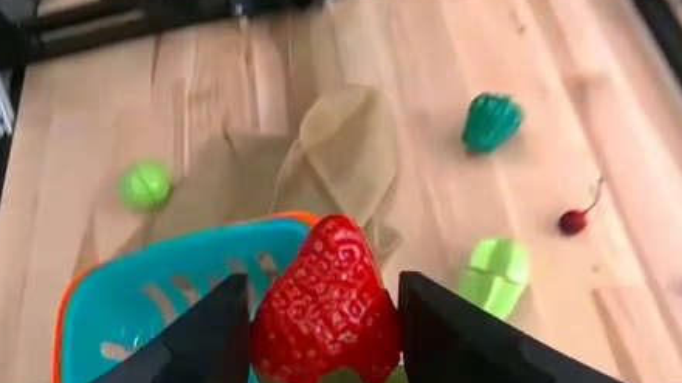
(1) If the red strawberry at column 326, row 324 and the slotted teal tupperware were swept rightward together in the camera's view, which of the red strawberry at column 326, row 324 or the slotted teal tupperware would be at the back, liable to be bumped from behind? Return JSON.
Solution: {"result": "the slotted teal tupperware"}
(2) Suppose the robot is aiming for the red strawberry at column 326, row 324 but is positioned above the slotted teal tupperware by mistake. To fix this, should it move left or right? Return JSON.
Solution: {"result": "right"}
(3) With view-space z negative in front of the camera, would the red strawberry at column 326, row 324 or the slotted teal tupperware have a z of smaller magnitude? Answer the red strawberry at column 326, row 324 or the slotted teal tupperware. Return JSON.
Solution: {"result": "the red strawberry"}
